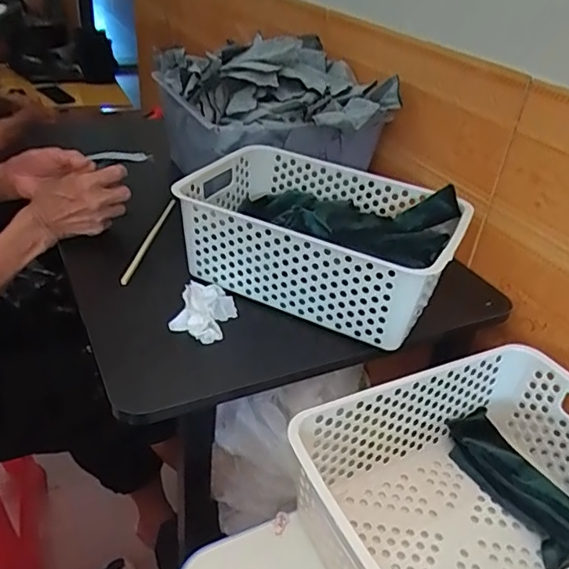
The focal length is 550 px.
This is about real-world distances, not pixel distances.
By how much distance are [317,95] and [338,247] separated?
1.442 ft

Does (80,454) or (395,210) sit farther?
(80,454)

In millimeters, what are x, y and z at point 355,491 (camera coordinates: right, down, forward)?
(73, 213, 564)

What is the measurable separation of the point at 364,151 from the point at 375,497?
59.0 cm

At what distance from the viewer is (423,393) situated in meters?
0.574

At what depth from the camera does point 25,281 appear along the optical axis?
1.484m

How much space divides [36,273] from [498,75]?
4.141ft

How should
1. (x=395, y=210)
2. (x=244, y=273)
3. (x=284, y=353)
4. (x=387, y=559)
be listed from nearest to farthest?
(x=387, y=559) < (x=284, y=353) < (x=244, y=273) < (x=395, y=210)

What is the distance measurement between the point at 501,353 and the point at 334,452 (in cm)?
22.5

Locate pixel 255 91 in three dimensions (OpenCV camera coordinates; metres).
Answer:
(-0.048, -0.327, 0.932)

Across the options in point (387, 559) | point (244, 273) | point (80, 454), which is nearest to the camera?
point (387, 559)

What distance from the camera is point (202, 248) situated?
0.659 meters

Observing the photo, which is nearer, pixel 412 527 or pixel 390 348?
pixel 412 527

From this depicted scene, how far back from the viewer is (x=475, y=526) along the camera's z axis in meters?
0.544

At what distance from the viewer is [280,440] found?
0.576m

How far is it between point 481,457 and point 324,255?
28.1 centimetres

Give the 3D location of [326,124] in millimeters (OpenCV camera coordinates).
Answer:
(64, -245, 840)

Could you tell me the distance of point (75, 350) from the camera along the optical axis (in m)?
0.835

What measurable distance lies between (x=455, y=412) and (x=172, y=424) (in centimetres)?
45.1

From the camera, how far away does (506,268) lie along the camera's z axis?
75.0cm

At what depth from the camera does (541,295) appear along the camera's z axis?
0.711m

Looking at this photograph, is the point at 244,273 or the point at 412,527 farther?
the point at 244,273

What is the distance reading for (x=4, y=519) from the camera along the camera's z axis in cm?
90.2
